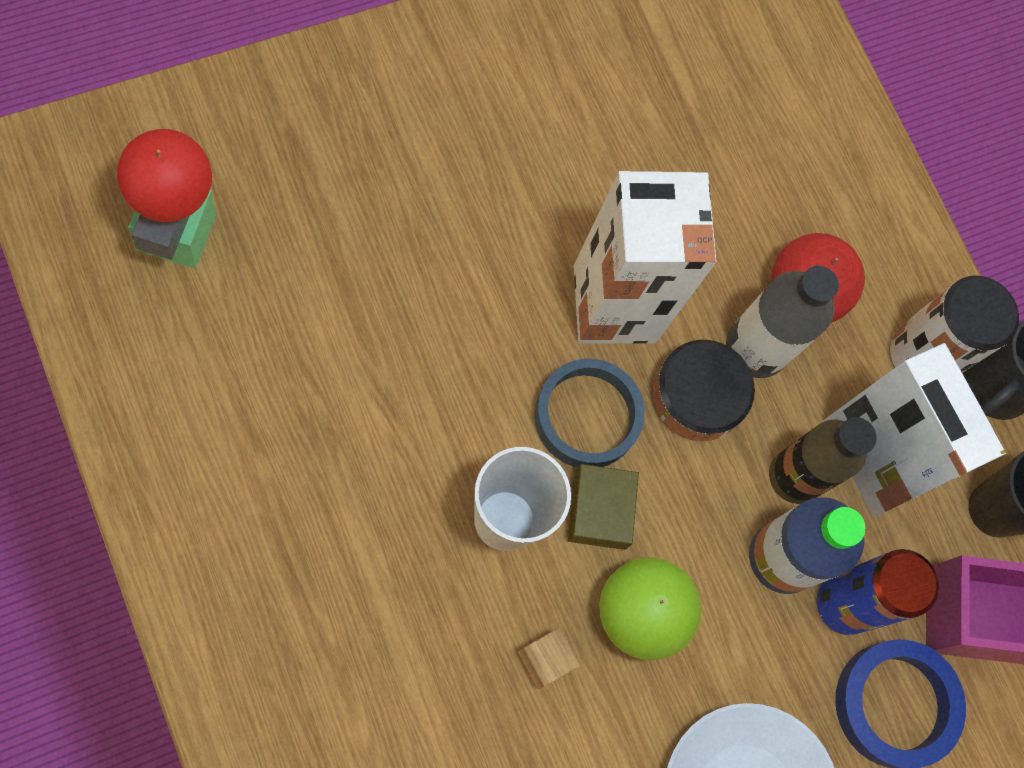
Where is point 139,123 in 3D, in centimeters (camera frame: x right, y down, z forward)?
(-33.1, -23.2, 121.1)

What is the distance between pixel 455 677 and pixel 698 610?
205mm

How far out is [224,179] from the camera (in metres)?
1.207

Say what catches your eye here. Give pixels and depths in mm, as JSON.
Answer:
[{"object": "bottle", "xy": [822, 459], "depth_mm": 1088}]

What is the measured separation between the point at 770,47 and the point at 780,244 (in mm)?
205

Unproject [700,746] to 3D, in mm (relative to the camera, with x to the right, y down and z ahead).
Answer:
(154, 295, 1110)

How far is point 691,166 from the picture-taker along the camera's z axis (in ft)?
4.172

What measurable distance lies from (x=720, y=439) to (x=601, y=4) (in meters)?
0.438

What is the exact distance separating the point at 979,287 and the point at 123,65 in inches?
53.03

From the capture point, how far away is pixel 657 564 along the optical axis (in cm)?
109.5

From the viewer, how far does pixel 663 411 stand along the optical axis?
1.178 m

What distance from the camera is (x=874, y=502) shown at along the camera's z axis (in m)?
1.184

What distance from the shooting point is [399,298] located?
119.7 cm

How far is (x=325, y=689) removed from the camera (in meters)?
1.095

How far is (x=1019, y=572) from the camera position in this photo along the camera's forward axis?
3.724 ft

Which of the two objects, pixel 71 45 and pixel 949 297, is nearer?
pixel 949 297

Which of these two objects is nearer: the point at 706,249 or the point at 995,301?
the point at 706,249
